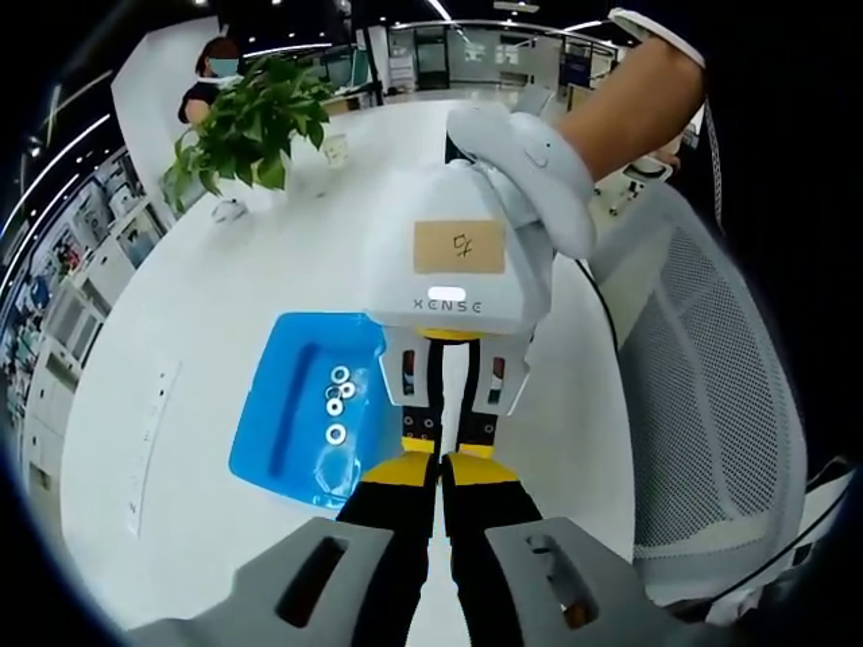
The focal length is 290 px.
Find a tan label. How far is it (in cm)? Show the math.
Position in the image: (448, 245)
Edge pixels: (414, 246), (504, 246)
Size in pixels = 504 - 414 = 90 px
Actual size ≈ 2.5 cm
Distance from the camera = focal length · actual size / size in pixels = 290 · 2.5 / 90 = 8.1 cm
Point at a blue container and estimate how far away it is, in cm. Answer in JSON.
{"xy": [283, 454], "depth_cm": 22.3}
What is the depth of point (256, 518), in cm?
18.4
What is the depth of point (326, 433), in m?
0.24
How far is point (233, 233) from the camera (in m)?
0.49
